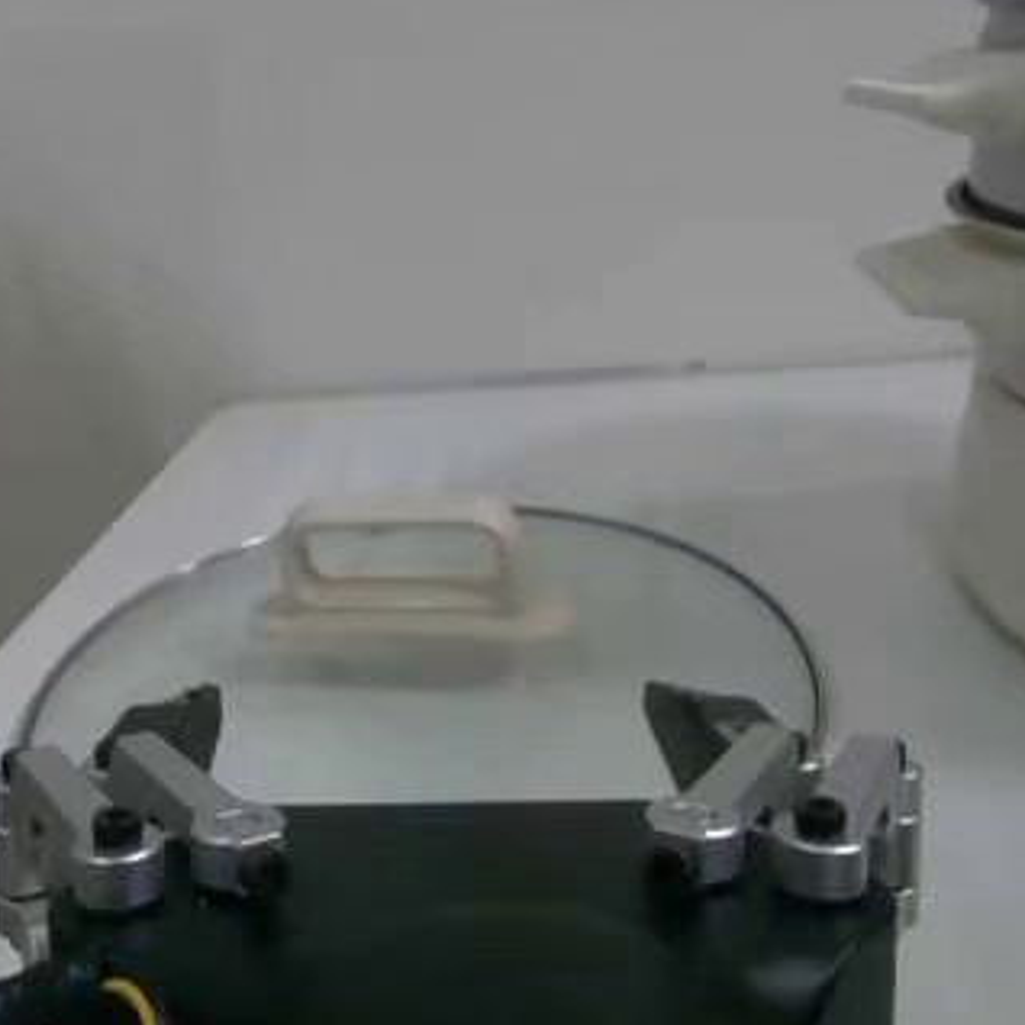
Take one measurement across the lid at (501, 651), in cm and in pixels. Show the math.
Actual size ≈ 28.7 cm
Opposite edges: (72, 651), (807, 651)
Size in the image = 807 − 72 = 735 px
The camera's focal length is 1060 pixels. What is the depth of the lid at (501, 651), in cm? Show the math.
Distance = focal length × actual size ÷ size in the image = 1060 × 28.7 ÷ 735 = 41.4 cm
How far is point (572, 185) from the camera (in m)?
0.672
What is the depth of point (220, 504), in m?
0.576
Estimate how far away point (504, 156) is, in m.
0.672
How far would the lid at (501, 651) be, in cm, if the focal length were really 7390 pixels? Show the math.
Distance = focal length × actual size ÷ size in the image = 7390 × 28.7 ÷ 735 = 288.6 cm
